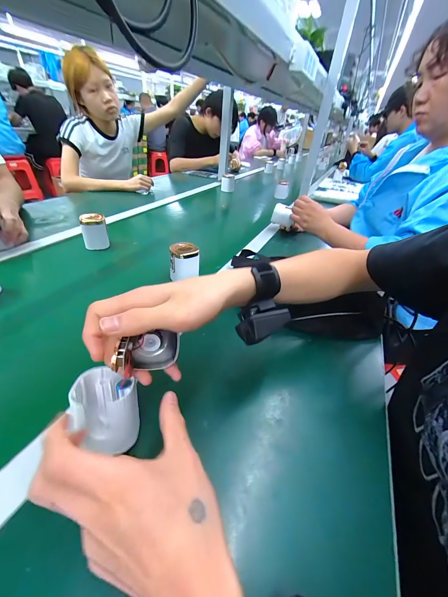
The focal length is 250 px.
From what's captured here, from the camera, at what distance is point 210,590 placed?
0.485 feet

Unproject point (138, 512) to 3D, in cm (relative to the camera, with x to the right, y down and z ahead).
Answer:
(-5.5, 13.6, 16.3)

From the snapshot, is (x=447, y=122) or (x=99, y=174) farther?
(x=99, y=174)

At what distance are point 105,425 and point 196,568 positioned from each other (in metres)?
0.142

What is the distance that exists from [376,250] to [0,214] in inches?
28.64

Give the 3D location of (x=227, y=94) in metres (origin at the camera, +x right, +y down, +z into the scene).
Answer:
(0.013, -0.895, 1.085)

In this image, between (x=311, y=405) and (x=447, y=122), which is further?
(x=447, y=122)

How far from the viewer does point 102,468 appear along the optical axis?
0.543 feet

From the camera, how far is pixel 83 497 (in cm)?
16.2

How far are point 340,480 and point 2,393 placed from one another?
438 mm

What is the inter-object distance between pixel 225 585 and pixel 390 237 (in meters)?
0.674

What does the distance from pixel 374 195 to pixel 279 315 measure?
0.662m

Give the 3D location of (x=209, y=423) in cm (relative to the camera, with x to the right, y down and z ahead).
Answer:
(-1.9, 15.4, 31.7)

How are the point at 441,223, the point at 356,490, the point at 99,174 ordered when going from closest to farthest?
the point at 356,490, the point at 441,223, the point at 99,174

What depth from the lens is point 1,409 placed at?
0.335m

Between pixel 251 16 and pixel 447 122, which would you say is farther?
pixel 447 122

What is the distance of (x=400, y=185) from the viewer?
0.667 metres

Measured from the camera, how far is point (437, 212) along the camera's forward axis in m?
0.538

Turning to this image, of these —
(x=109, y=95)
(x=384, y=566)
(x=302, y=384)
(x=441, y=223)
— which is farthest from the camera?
(x=109, y=95)

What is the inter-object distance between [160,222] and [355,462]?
0.949m

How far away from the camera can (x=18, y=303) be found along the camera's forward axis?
0.429 m

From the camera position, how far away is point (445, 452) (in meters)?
0.214

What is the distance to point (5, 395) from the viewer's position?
1.139 ft
